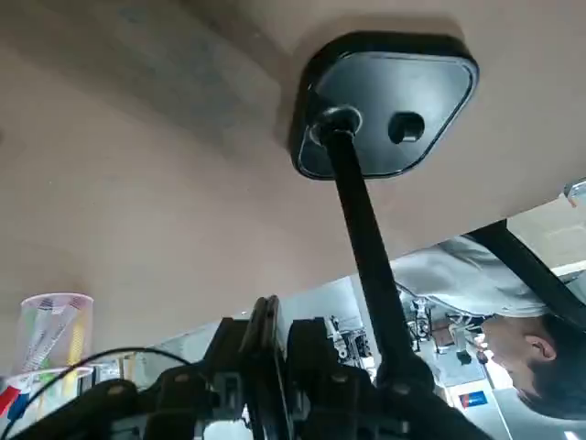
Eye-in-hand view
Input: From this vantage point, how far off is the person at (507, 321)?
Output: 83.6 centimetres
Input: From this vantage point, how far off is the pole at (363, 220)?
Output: 21.2 centimetres
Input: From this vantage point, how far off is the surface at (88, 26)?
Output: 17.3 centimetres
